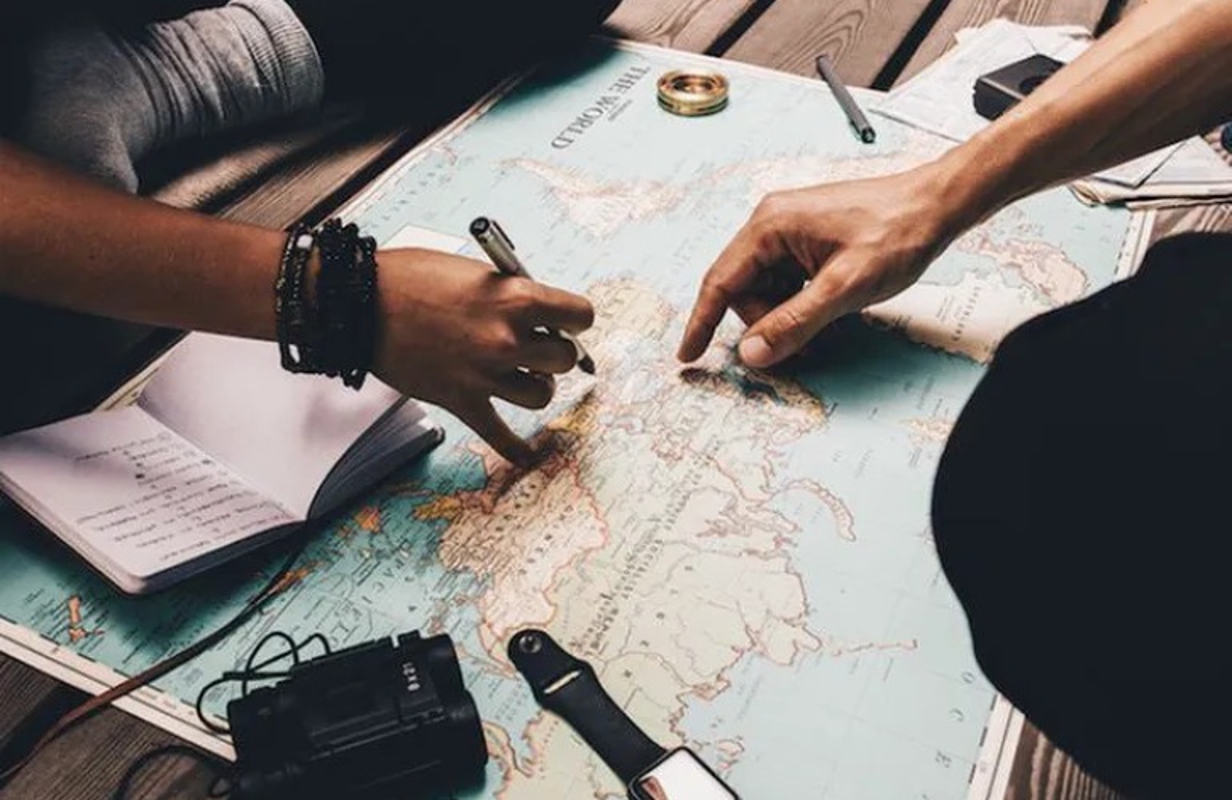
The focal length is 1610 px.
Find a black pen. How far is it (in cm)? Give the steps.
Pixel: (516, 268)
Edge pixels: (476, 218), (594, 373)
Apparent span = sqrt((594 - 476)^2 + (373 - 218)^2) = 195 px
Physical span: about 9.4 cm
Depth = focal length * physical span / apparent span = 1610 * 9.4 / 195 = 77.6 cm
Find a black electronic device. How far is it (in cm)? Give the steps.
Pixel: (1012, 84)
Edge pixels: (976, 106), (1055, 60)
Apparent span = sqrt((1055 - 976)^2 + (106 - 60)^2) = 91 px
Physical span: about 5.8 cm
Depth = focal length * physical span / apparent span = 1610 * 5.8 / 91 = 102.6 cm
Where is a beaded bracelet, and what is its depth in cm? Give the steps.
Pixel: (333, 306)
Edge pixels: (330, 220), (330, 376)
Apparent span = 376 - 220 = 156 px
Physical span: about 7.5 cm
Depth = focal length * physical span / apparent span = 1610 * 7.5 / 156 = 77.4 cm
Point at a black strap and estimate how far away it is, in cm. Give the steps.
Pixel: (583, 703)
Edge pixels: (514, 634), (647, 768)
Apparent span = sqrt((647 - 514)^2 + (768 - 634)^2) = 189 px
Physical span: about 8.1 cm
Depth = focal length * physical span / apparent span = 1610 * 8.1 / 189 = 69.0 cm
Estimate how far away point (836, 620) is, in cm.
71.5
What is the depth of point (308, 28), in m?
1.091
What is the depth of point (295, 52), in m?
1.056
